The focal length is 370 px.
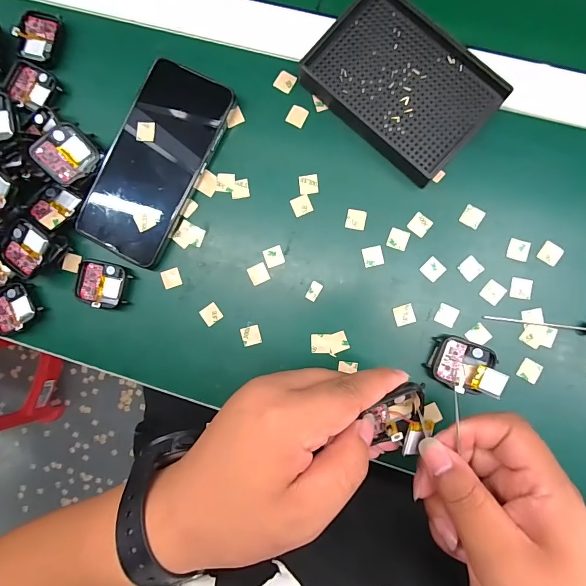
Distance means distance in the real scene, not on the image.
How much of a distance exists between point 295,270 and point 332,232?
0.044m

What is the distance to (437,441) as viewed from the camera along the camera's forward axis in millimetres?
217

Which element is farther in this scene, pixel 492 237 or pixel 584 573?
pixel 492 237

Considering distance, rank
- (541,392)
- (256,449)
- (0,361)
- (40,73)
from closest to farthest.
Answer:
(256,449), (541,392), (40,73), (0,361)

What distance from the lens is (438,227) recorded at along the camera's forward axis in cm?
29.7

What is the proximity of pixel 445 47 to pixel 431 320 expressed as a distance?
21.1 centimetres

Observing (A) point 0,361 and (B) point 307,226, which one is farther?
(A) point 0,361

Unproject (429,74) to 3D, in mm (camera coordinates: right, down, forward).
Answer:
(106, -169, 287)

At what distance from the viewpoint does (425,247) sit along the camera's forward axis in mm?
298

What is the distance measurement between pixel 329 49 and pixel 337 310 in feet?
0.684

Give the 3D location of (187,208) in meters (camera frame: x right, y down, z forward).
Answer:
(-0.089, -0.072, 0.315)

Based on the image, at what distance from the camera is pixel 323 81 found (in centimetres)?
29.3

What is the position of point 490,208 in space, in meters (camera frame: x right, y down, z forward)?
(0.156, -0.067, 0.292)

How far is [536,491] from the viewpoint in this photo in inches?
7.50

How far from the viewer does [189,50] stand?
32.5 cm

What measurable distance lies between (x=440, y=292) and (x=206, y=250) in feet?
0.645

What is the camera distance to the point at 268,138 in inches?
12.29

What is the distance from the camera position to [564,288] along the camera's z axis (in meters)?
0.288

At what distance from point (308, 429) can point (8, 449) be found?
4.246 ft

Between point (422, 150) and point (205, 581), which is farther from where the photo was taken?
point (422, 150)

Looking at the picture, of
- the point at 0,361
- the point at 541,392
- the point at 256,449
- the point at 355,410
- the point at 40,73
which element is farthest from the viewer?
the point at 0,361

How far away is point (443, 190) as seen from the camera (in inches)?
11.71

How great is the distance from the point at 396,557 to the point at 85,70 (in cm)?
45.9
